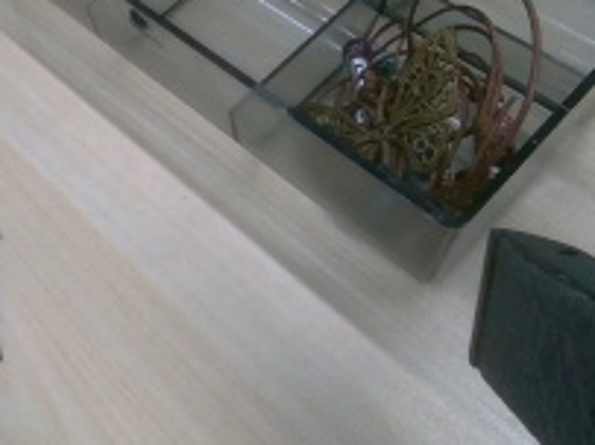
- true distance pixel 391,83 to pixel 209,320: 77 mm
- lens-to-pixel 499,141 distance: 153 mm
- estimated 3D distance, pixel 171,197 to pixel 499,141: 86 mm
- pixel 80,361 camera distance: 160 mm
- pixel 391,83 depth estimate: 172 mm
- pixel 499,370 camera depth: 101 mm
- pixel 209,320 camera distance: 165 mm
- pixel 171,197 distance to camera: 180 mm
